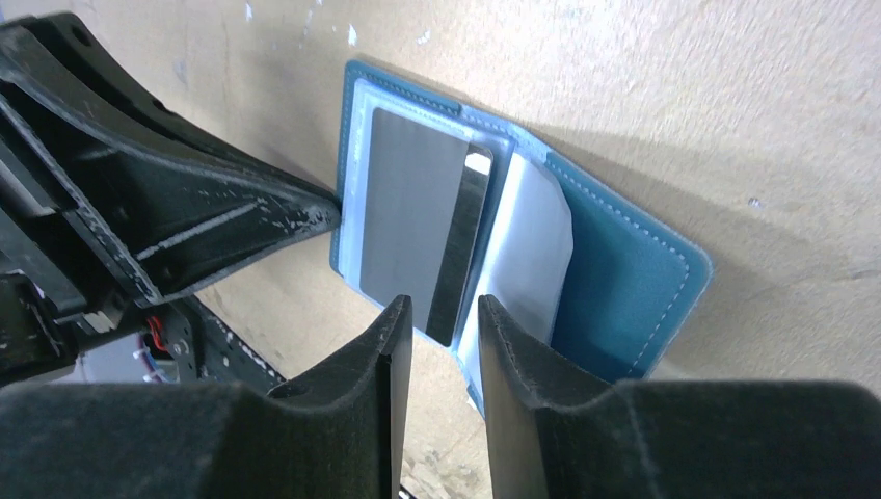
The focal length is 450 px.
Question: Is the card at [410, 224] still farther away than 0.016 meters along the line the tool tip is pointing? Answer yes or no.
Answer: yes

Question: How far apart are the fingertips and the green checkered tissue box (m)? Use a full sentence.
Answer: I'd need a view that shows the green checkered tissue box, and this one doesn't.

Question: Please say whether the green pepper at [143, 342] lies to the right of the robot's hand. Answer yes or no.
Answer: This photo doesn't show any green pepper.

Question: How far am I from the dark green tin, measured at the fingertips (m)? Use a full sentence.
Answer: I'd need a view that shows the dark green tin, and this one doesn't.

